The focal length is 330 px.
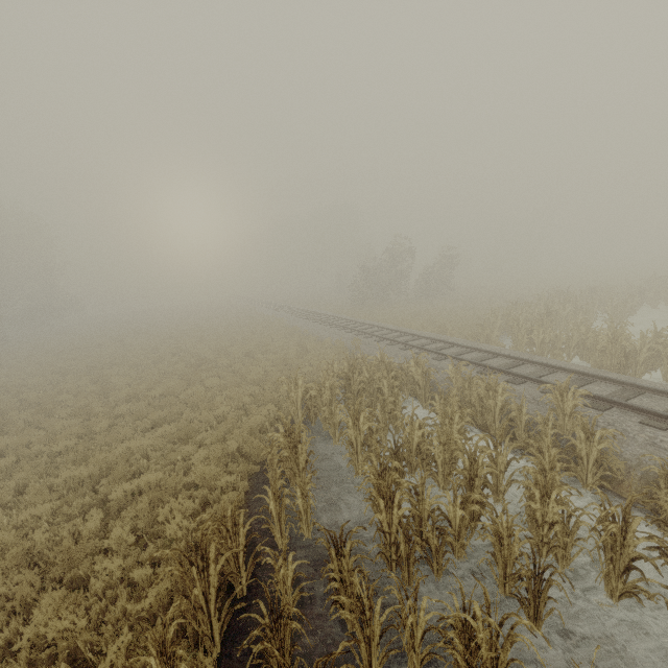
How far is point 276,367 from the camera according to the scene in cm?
1684

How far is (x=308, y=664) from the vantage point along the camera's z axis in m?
4.44

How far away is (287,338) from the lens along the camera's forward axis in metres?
23.6

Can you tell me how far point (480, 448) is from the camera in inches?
264

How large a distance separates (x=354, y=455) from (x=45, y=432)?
11.3 m

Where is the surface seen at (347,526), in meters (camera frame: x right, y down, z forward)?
(0.26, 3.88, 6.73)

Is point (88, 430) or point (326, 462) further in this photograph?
point (88, 430)

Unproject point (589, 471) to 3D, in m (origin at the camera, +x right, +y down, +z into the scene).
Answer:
(5.23, 2.81, 6.84)

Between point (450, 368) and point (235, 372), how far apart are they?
11.0 meters

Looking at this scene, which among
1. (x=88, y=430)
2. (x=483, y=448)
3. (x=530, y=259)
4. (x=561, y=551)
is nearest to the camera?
(x=561, y=551)

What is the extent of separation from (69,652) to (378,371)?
30.7 ft

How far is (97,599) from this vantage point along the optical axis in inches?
215

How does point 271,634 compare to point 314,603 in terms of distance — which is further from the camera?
point 314,603

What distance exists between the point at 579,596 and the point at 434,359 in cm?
981

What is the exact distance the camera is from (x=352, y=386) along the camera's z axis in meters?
10.8

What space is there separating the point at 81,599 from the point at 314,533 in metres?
3.87

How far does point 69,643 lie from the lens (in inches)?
187

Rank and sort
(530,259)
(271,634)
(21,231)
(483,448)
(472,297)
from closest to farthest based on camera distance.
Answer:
1. (271,634)
2. (483,448)
3. (472,297)
4. (21,231)
5. (530,259)

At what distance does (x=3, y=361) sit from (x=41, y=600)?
3094cm

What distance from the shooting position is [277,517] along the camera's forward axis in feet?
20.3

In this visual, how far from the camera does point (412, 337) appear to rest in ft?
60.7

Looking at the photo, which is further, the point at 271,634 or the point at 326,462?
the point at 326,462
